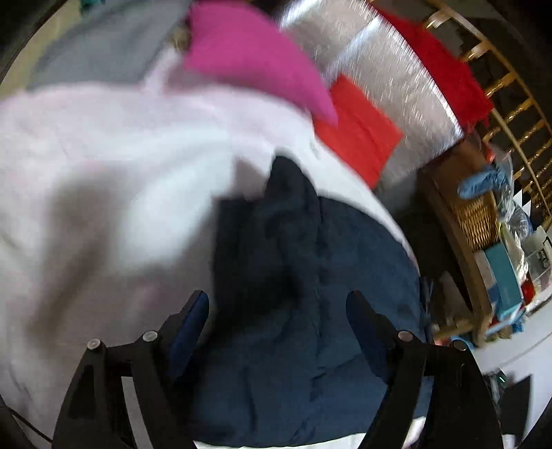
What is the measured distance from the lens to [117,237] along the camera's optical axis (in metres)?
0.144

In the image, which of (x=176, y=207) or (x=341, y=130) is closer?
(x=176, y=207)

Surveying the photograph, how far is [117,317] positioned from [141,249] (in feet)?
0.206

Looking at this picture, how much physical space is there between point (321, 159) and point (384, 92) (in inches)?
21.02

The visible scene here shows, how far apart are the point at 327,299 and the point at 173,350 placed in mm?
148

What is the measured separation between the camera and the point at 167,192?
19.7 centimetres

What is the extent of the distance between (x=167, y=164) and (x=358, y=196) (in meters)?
0.549

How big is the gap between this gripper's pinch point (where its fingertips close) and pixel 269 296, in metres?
0.028

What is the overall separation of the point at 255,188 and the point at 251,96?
0.790 feet

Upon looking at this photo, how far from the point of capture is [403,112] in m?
0.697

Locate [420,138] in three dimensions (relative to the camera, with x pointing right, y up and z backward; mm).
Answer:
(683, 462, -751)

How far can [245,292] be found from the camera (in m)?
0.159

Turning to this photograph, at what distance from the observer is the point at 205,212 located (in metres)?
0.218

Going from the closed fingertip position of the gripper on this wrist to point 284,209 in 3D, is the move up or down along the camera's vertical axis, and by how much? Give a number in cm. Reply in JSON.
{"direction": "up", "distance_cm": 6.3}

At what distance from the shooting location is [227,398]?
9.4 centimetres

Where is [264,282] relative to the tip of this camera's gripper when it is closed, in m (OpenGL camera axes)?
(-0.008, -0.001, -0.033)

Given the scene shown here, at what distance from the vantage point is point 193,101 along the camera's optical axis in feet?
1.090

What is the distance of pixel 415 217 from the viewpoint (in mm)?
1071

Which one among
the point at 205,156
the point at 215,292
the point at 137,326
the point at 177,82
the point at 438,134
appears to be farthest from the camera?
the point at 438,134

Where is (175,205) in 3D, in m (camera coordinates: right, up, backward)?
(-0.101, 0.032, -0.196)

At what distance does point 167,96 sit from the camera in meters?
0.300

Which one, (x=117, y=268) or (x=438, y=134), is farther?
(x=438, y=134)

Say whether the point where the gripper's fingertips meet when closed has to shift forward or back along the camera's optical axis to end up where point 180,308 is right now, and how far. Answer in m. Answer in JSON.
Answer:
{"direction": "forward", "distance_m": 0.023}

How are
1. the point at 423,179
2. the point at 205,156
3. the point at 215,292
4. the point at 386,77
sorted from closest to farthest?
the point at 215,292
the point at 205,156
the point at 386,77
the point at 423,179

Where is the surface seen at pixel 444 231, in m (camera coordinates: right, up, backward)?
(0.708, 0.020, -0.680)

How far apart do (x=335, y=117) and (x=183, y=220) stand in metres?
0.465

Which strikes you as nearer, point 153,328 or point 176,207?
point 153,328
